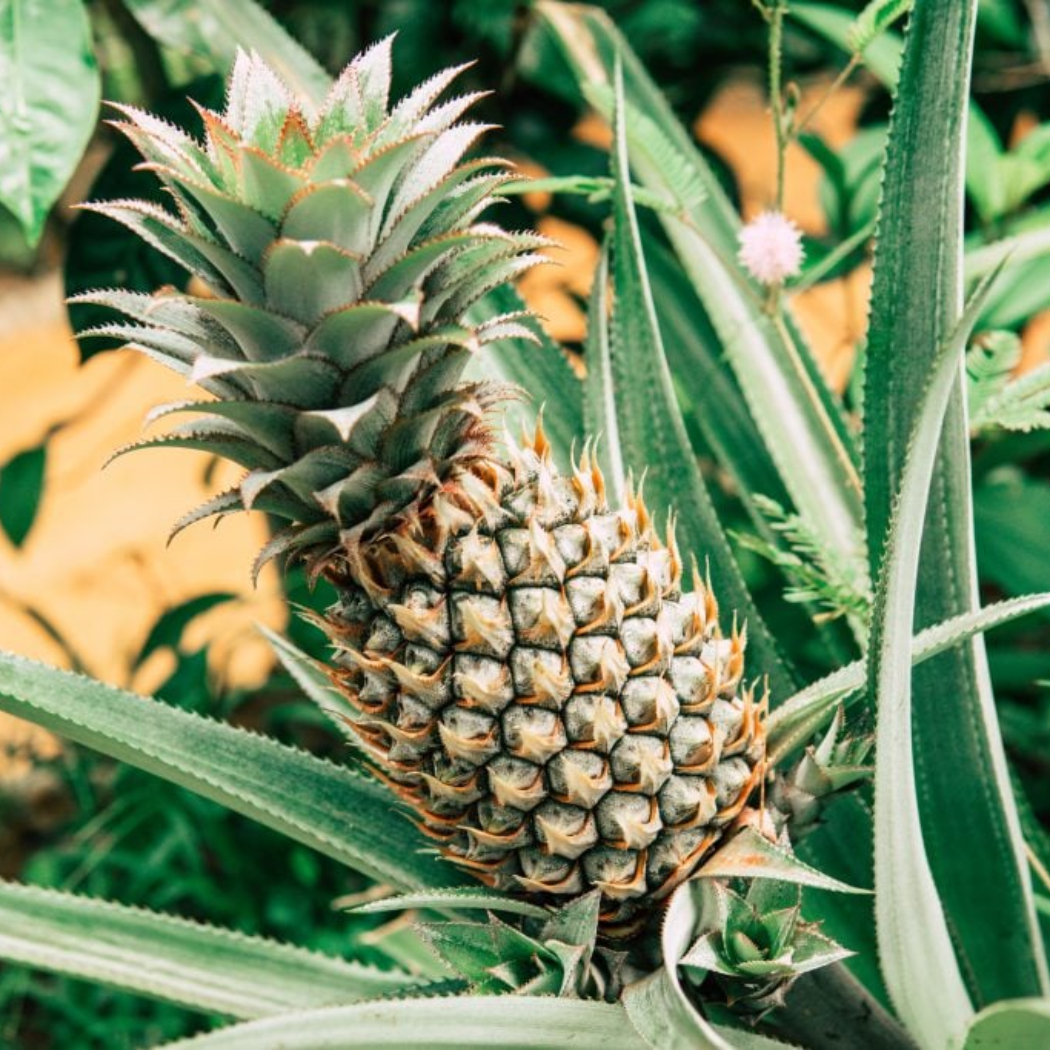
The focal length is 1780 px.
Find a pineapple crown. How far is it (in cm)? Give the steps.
Pixel: (322, 299)
Edges: (308, 100), (335, 568)
Apparent span = √((335 - 308)² + (568 - 100)²) = 469 px
Actual span ≈ 14.1 cm
Distance from the camera = focal length · actual span / apparent span = 1780 · 14.1 / 469 = 53.5 cm
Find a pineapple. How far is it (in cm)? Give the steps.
Pixel: (428, 494)
Edges: (232, 77), (660, 897)
Apparent span = √((660 - 232)² + (897 - 77)²) = 925 px
Actual span ≈ 28.3 cm
Distance from the camera = focal length · actual span / apparent span = 1780 · 28.3 / 925 = 54.5 cm
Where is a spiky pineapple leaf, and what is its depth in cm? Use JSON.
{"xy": [77, 935], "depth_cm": 58.7}
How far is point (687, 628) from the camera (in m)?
0.568
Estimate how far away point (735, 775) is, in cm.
56.8
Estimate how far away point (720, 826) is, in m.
0.572
